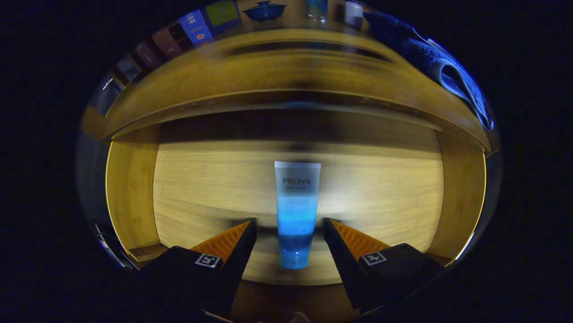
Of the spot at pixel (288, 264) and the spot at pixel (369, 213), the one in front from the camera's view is the spot at pixel (288, 264).
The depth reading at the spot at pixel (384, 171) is 15.9 centimeters.
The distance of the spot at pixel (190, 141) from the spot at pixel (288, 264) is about 22.5 centimeters.
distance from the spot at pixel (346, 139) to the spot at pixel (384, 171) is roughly 6.8 centimeters
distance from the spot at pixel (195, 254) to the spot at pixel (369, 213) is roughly 18.4 centimeters
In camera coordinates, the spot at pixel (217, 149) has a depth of 17.1 centimeters.
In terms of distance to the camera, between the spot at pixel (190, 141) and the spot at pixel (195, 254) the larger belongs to the spot at pixel (190, 141).
